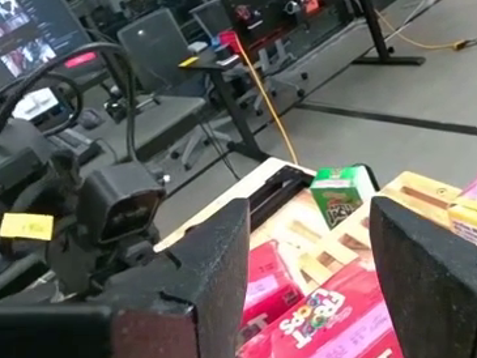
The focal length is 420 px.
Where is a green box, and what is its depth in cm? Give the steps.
Pixel: (343, 186)
Edge pixels: (317, 203), (369, 177)
Apparent span = sqrt((369 - 317)^2 + (203 - 177)^2) = 58 px
Actual span: about 8.2 cm
Distance from the camera = focal length * actual span / apparent span = 420 * 8.2 / 58 = 59.4 cm
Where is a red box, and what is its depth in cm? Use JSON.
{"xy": [332, 337], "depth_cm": 16.6}
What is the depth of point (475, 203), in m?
0.191
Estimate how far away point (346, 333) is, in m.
0.165
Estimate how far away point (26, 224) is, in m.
0.305
